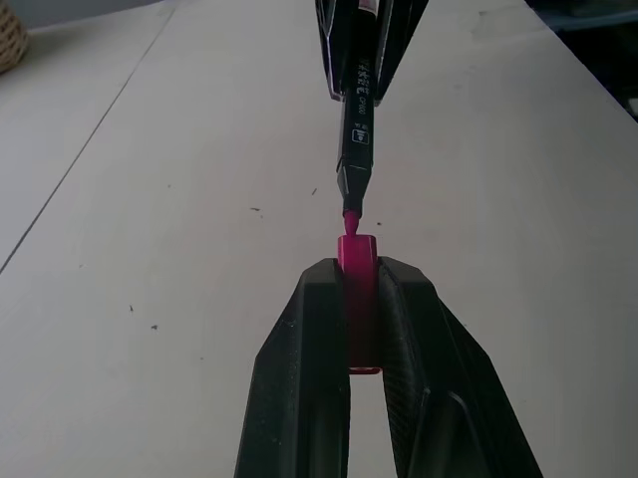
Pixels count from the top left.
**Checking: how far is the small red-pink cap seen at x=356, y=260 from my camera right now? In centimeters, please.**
9.4 cm.

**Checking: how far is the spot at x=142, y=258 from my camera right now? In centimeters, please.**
23.0 cm.

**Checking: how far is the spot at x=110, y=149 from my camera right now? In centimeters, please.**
32.5 cm.

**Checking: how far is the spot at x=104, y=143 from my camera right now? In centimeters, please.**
33.4 cm.

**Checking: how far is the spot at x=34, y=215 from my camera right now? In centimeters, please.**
28.5 cm.

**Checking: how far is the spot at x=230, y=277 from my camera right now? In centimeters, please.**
20.7 cm.

